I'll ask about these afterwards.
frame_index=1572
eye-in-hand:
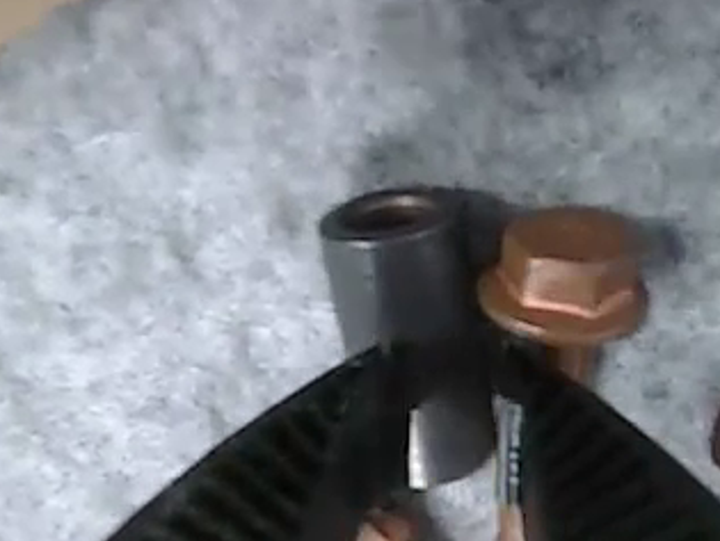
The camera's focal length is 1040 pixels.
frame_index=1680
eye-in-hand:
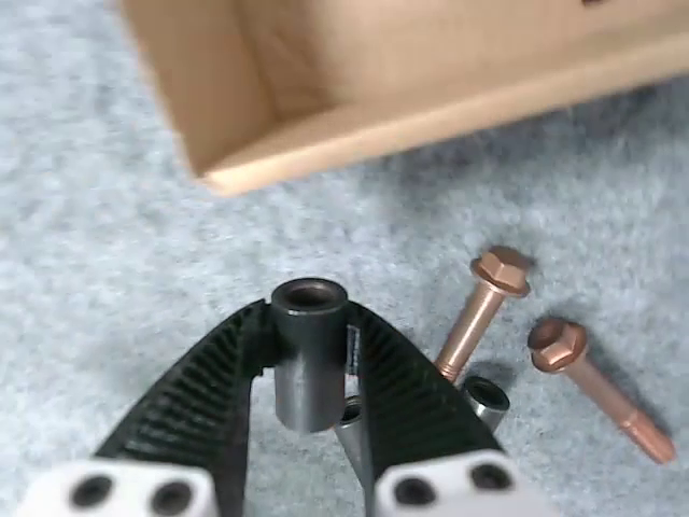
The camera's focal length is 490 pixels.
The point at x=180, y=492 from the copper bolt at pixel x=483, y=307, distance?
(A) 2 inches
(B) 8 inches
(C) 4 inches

C

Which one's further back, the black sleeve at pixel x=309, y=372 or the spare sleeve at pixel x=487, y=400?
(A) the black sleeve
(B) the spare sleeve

B

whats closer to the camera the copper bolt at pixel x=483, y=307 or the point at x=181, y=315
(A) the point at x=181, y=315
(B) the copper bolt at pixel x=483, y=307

B

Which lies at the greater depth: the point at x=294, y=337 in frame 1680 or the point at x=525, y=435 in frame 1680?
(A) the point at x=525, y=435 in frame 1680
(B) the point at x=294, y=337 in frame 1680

A

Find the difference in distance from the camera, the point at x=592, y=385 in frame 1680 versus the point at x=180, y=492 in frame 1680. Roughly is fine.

3 inches

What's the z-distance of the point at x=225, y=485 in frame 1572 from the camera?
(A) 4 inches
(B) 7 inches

A

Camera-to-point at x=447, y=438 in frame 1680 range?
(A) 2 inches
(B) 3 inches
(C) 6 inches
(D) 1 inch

B

